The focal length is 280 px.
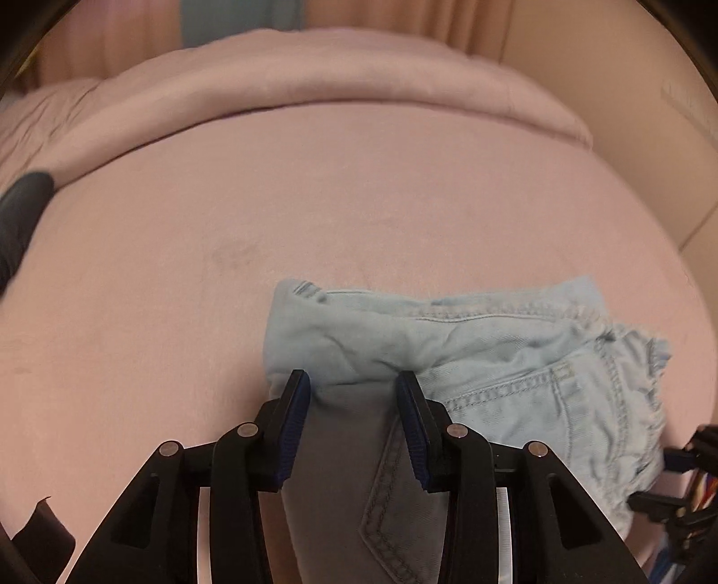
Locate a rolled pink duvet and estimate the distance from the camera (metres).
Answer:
[314, 86], 0.262 metres

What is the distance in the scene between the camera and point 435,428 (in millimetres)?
79

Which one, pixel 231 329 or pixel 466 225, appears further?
pixel 466 225

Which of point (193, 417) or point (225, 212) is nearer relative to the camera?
point (193, 417)

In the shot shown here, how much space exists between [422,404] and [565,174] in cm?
38.3

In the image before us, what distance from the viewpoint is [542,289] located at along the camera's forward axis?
0.484 feet

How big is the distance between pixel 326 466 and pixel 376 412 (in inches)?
1.27

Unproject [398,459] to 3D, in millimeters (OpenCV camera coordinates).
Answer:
(17, 64, 101)

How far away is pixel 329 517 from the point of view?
0.089 m

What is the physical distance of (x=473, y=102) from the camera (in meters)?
0.320

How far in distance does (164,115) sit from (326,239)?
0.294 metres

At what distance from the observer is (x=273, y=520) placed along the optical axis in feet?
0.290

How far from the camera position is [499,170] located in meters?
0.231

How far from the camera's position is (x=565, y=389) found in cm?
11.2

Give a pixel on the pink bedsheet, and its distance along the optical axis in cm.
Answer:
(314,202), 17.8 cm

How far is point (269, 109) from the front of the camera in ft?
0.895

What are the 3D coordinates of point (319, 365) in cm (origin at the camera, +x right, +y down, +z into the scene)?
(-1.7, 2.7, 12.1)

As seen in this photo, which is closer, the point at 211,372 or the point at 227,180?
the point at 211,372

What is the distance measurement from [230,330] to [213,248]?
61 millimetres
